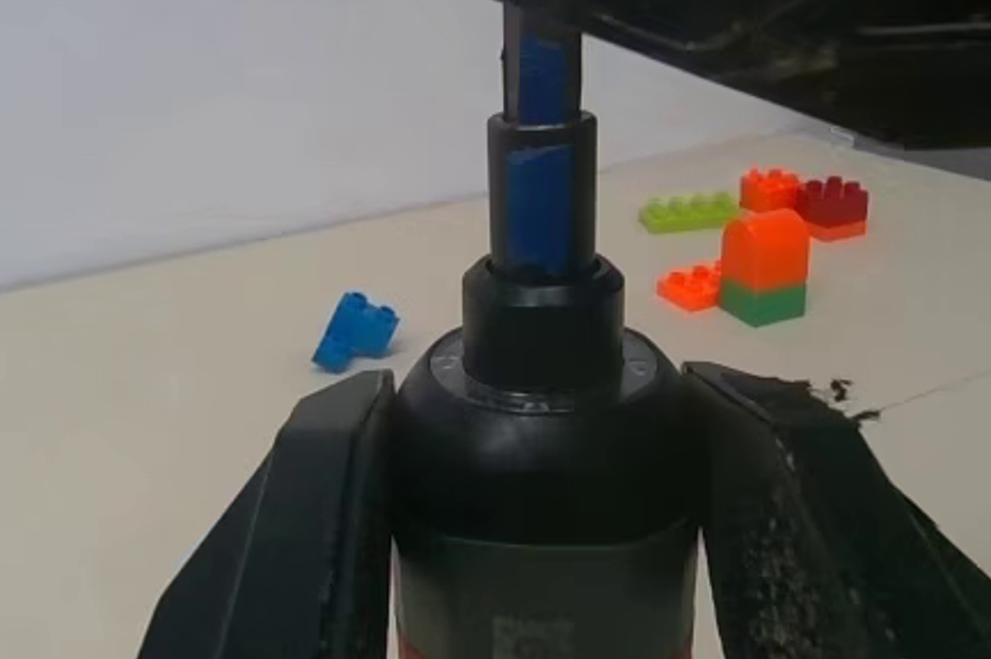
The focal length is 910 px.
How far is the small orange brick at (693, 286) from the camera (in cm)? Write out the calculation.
Actual size ~ 3.3 cm
Edges: (657, 286), (719, 286)
Apparent size = 719 - 657 = 62 px
Distance = focal length * actual size / apparent size = 910 * 3.3 / 62 = 48.4 cm
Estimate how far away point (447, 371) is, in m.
0.091
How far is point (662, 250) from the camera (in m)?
0.568
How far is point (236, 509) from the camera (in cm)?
7.2
